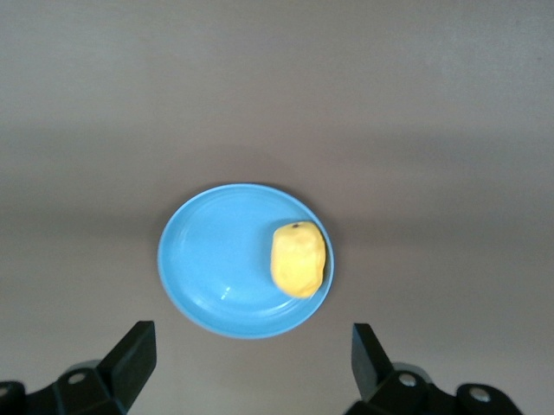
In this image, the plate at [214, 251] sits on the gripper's left.
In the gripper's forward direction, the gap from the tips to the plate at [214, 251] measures 235 millimeters.
